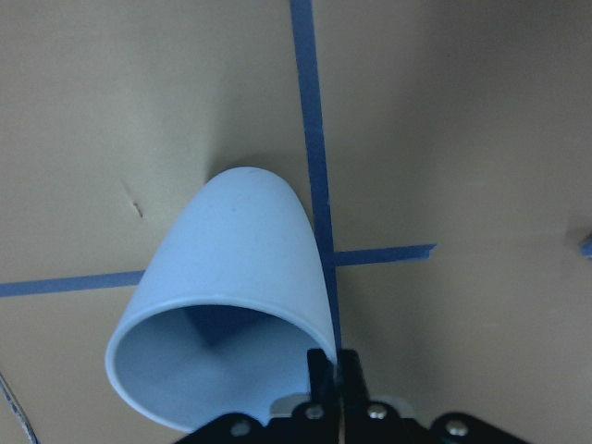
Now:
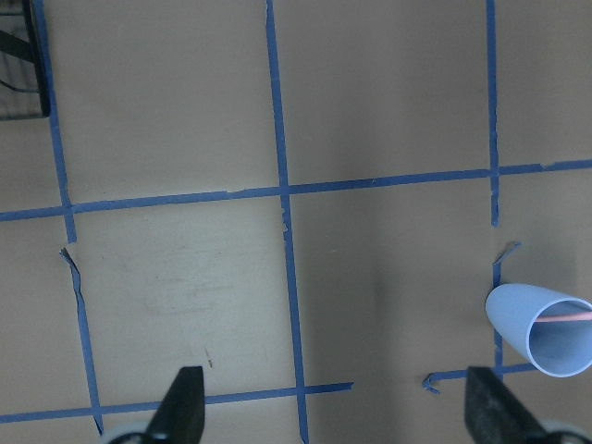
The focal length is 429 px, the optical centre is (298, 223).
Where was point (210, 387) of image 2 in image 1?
[146, 253]
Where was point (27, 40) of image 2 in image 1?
out of view
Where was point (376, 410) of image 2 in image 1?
[474, 294]
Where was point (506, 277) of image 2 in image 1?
out of view
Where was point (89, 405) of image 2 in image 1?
out of view
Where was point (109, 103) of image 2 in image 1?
out of view
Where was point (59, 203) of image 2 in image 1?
out of view
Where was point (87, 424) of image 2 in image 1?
out of view
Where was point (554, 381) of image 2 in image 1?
out of view
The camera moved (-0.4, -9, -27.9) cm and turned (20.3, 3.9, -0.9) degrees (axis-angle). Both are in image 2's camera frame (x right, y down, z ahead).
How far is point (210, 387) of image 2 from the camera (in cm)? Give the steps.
Same point in image 1: (146, 253)
Lens distortion: small
Without the rotation = (146, 253) rotated by (-20.3, -3.9, 0.9) degrees = (94, 417)
Disparity in x = 94 − 210 = -116 px
Pixels from centre = 94 − 298 = -204 px
Depth = (focal length × move right − pixels from centre × move ahead) ÷ disparity = (429 × (-0.4) − (-204) × (-27.9)) ÷ (-116) = (-171.6 − 5691.6) ÷ (-116) = -5863.2 ÷ (-116) = 50.5 cm
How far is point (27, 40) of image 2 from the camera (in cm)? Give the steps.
Same point in image 1: out of view, so can't triangulate
Estimated depth ≈ 44.6 cm
